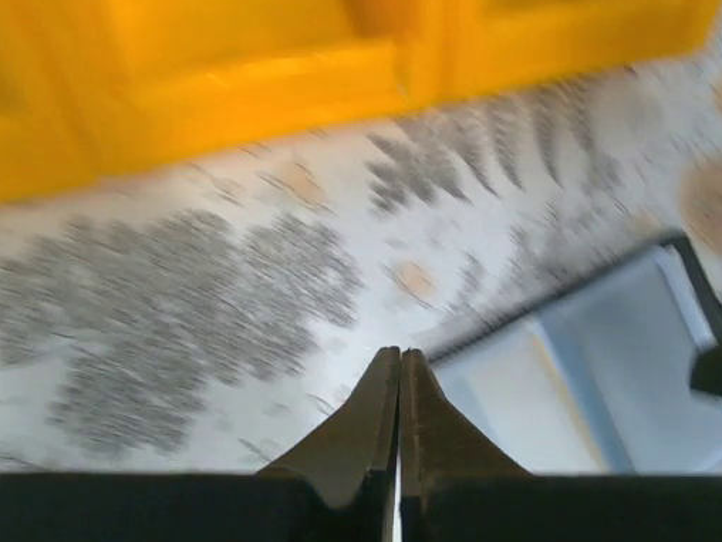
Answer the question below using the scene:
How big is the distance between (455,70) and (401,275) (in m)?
0.081

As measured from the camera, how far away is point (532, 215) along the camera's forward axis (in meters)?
0.259

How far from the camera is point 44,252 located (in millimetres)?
228

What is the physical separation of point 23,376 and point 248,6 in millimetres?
163

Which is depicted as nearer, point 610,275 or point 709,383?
point 709,383

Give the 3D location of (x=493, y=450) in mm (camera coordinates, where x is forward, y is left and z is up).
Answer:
(83, -19, -25)

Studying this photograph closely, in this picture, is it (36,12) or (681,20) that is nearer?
(36,12)

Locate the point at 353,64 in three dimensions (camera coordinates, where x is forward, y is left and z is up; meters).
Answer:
(0.207, 0.002, 0.069)

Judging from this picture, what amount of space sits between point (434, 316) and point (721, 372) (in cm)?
10.9

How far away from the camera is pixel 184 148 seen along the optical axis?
0.208 metres

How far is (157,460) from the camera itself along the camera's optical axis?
22.6 cm

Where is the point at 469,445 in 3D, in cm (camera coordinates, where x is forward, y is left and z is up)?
(8.6, -1.6, -2.5)

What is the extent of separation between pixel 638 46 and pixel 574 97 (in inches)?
1.42

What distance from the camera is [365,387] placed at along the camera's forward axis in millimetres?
115

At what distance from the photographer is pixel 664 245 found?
267 mm

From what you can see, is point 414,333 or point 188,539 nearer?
point 188,539

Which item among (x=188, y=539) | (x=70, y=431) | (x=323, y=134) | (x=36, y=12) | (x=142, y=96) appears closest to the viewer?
(x=188, y=539)

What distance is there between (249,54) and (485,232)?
0.390ft

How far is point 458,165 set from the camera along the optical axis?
256 millimetres

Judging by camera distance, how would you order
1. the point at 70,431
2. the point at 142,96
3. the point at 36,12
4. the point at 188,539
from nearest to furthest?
the point at 188,539 < the point at 36,12 < the point at 142,96 < the point at 70,431

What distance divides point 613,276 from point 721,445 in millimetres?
92

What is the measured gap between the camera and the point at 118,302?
230 mm

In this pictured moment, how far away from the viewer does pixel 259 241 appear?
24.0cm
